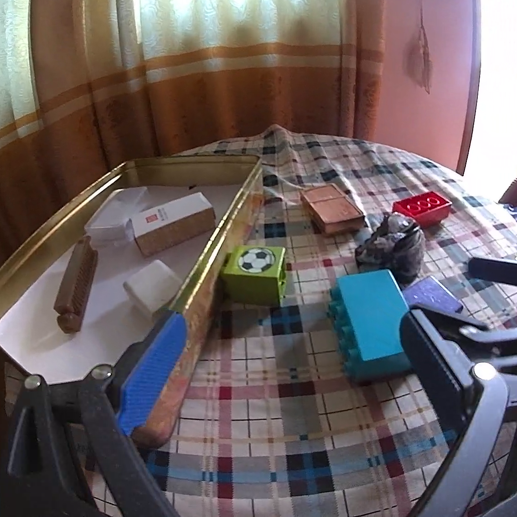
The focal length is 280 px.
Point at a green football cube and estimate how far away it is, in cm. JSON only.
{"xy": [255, 273], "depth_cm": 18.4}
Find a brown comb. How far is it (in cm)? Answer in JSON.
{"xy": [77, 285], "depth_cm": 16.9}
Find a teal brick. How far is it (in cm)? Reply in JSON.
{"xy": [369, 321], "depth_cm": 14.9}
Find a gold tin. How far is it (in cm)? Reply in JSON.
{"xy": [227, 216], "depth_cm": 19.8}
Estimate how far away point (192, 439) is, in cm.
11.4
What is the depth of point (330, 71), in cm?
62.9
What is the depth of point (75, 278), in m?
0.17
